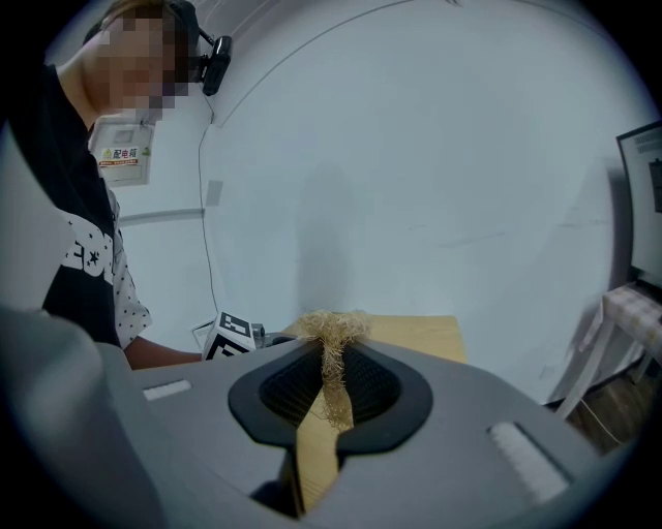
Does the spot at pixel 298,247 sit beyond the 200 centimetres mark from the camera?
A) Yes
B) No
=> B
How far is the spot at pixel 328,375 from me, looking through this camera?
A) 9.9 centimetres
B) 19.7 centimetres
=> A
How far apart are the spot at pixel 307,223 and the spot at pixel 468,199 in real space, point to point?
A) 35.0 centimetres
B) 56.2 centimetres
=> B
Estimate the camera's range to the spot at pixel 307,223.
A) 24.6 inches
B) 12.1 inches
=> A
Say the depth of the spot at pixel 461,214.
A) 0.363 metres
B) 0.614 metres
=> A
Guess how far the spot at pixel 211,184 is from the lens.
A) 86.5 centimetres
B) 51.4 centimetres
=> A
